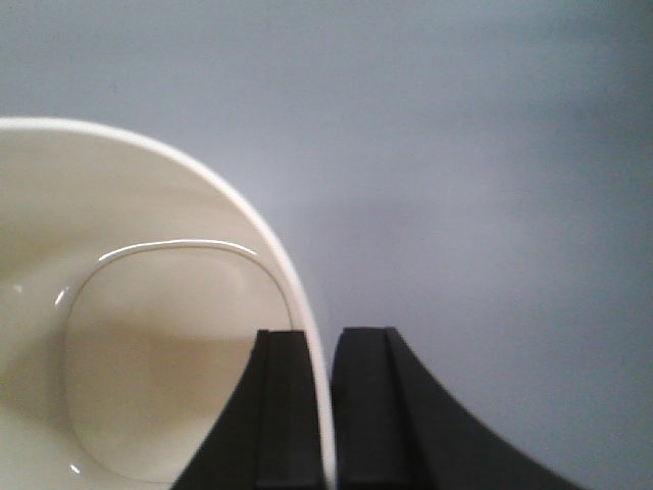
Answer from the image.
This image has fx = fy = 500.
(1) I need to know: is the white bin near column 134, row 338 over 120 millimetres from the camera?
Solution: Yes.
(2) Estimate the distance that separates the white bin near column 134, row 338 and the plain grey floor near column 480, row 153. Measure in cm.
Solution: 103.8 centimetres.
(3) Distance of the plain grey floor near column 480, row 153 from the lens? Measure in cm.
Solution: 111.8 centimetres.
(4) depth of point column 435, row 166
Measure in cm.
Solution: 111.6 centimetres.
